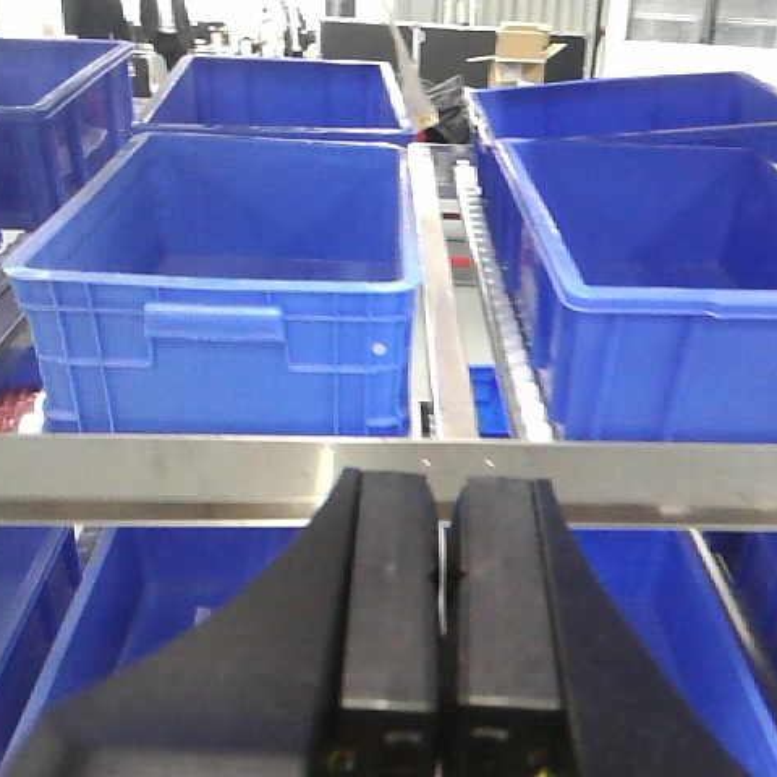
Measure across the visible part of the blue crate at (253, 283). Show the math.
True size ≈ 29.5 cm
Endpoints: (11, 281), (416, 285)
Size in pixels = √((416 - 11)² + (285 - 281)²) = 405 px
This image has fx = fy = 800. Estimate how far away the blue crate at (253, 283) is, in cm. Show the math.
Depth = focal length × true size / size in pixels = 800 × 29.5 / 405 = 58.3 cm
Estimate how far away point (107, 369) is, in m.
0.64
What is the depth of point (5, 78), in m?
1.35
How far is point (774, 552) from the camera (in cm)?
116.7
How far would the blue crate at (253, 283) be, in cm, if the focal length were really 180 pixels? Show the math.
Depth = focal length × true size / size in pixels = 180 × 29.5 / 405 = 13.1 cm
